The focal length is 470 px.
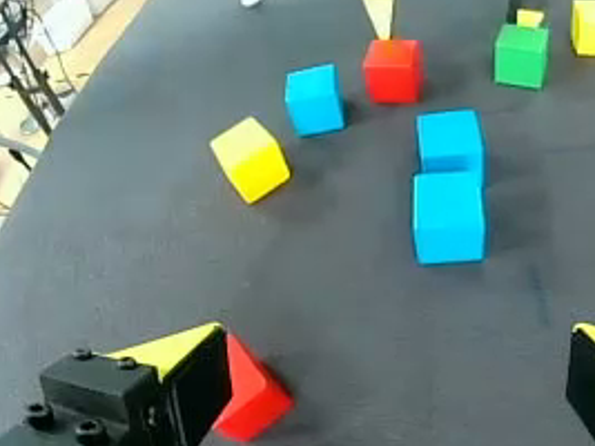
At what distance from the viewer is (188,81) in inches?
14.88

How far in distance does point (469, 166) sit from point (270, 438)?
0.155m

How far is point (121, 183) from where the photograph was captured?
0.320 meters

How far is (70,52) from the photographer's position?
8.616ft

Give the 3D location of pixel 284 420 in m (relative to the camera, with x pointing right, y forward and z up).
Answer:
(-0.009, 0.190, -0.084)

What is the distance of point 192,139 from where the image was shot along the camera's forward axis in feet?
1.068

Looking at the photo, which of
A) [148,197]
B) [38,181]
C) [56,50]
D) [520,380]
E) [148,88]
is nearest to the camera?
[520,380]

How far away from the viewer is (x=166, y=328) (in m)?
0.236

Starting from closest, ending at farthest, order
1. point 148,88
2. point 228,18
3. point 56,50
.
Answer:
point 148,88 < point 228,18 < point 56,50

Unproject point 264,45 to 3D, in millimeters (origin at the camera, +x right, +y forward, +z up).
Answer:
(-33, 378, 147)

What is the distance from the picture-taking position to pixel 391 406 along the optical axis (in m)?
0.179

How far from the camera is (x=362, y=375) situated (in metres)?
0.191

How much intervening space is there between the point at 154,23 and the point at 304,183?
1.113ft

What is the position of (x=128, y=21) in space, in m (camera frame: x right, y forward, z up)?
(-1.107, 2.598, 1.176)

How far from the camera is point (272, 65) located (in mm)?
354

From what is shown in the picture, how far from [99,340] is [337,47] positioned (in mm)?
265

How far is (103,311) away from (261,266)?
101mm

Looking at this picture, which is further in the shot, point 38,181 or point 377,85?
point 38,181

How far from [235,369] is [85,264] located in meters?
0.157

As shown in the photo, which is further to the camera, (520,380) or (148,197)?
(148,197)

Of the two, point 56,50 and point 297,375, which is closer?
point 297,375

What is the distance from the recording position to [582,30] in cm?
25.0

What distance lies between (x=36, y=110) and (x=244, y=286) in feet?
5.282
